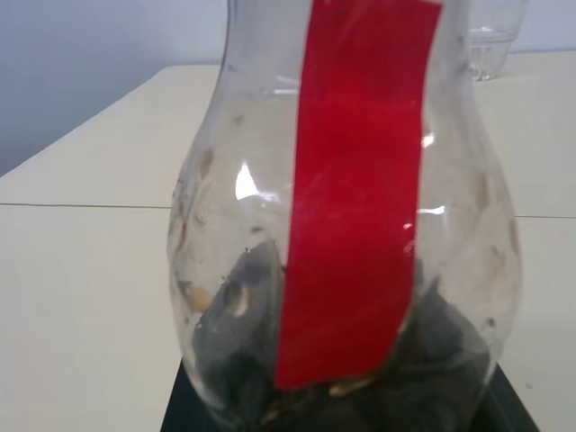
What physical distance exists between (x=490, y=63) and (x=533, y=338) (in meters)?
0.414

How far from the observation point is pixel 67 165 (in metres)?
0.367

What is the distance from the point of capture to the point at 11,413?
0.509 feet

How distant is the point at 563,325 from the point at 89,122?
526 millimetres

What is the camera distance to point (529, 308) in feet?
0.559

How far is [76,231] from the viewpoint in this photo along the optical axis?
10.65 inches

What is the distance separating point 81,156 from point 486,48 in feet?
1.641

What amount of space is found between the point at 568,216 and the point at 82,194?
1.229ft

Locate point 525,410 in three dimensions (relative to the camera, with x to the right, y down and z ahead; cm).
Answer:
(4.3, 3.6, 6.4)

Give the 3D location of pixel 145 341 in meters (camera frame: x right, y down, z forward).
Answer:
(-0.073, 0.064, 0.180)

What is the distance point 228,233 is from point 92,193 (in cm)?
19.4

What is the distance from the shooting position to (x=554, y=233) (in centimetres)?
21.0

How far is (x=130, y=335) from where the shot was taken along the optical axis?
0.184 meters

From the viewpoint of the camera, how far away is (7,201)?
31.7cm

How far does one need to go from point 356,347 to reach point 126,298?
0.169 m

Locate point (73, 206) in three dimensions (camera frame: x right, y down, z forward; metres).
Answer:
(-0.184, -0.009, 0.301)

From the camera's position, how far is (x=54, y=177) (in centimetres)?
34.6

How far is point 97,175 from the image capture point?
342 millimetres
